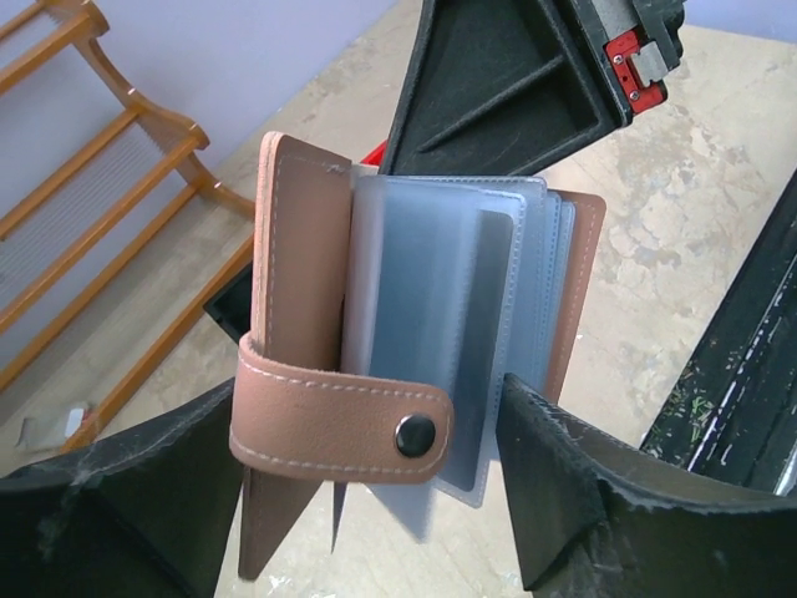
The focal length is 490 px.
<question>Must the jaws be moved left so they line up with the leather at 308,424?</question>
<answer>Yes</answer>
